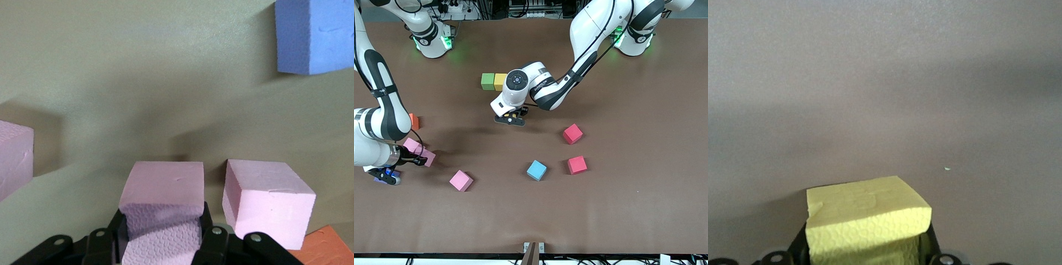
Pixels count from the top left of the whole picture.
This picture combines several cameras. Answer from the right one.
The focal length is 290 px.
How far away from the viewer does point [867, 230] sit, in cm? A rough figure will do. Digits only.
13

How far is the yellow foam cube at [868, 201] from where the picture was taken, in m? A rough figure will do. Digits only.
0.15

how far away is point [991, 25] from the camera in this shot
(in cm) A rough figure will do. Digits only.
18

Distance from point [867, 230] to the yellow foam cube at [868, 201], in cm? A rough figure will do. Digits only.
2

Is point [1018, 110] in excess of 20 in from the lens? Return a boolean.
False

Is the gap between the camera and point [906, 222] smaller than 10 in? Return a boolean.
True

